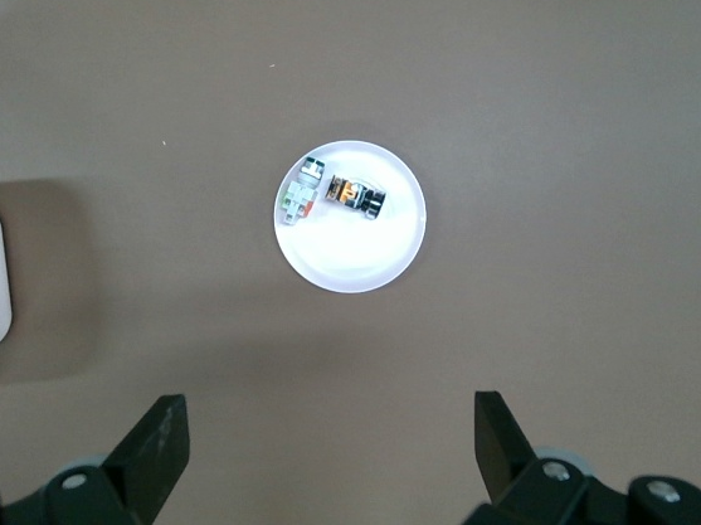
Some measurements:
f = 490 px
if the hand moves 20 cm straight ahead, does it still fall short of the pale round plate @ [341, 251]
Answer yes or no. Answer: Yes.
